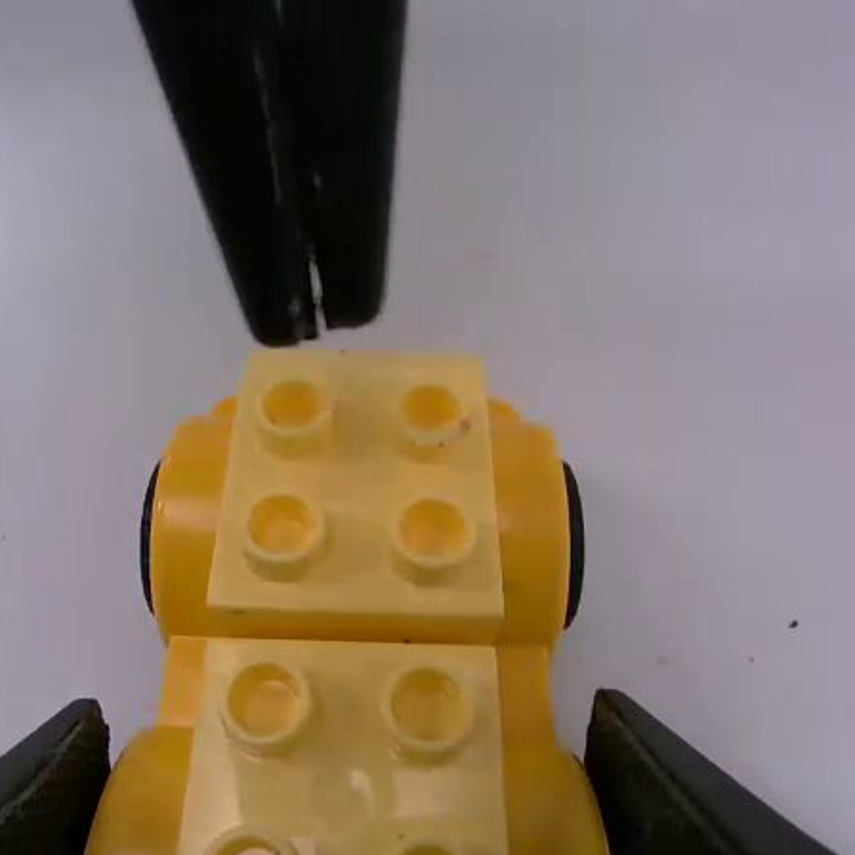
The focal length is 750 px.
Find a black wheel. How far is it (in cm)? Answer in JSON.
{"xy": [573, 485], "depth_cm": 10.6}
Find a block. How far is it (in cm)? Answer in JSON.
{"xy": [344, 794], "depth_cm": 7.3}
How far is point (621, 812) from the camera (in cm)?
8.2
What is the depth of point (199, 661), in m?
0.10
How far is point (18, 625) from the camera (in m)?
0.12
